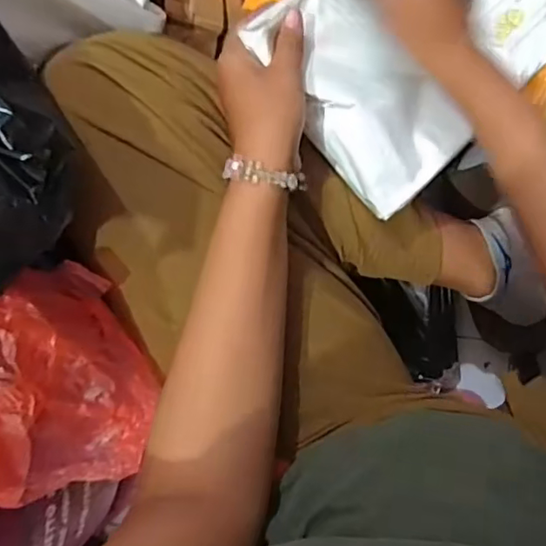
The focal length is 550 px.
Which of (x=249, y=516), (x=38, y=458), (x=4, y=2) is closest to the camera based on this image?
(x=249, y=516)

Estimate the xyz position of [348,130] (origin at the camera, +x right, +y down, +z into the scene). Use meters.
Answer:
(0.058, -0.105, 0.407)

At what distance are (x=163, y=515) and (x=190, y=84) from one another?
0.910 feet

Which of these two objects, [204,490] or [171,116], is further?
[171,116]

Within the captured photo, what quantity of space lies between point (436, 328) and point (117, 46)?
396 millimetres

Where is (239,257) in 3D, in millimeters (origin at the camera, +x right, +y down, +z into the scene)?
(-18, -9, 359)

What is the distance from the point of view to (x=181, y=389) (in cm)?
35.5

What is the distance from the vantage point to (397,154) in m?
0.414

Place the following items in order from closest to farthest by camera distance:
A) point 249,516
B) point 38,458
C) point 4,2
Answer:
point 249,516
point 4,2
point 38,458

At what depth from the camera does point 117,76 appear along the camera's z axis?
15.62 inches

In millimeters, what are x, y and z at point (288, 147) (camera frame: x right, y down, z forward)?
(13, -80, 360)

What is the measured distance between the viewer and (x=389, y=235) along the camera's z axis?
1.489ft

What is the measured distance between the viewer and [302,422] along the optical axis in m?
0.411

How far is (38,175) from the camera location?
0.313 m

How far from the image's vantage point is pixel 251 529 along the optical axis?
33.7 centimetres

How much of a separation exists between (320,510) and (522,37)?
391mm

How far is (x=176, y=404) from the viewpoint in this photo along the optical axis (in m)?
0.355

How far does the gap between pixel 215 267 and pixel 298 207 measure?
9.1cm

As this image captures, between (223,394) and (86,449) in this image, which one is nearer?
(223,394)

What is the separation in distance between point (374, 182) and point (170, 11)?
0.737 ft

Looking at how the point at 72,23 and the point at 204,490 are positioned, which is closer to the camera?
the point at 204,490

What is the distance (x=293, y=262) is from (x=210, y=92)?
0.131 meters

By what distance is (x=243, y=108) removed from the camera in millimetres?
365
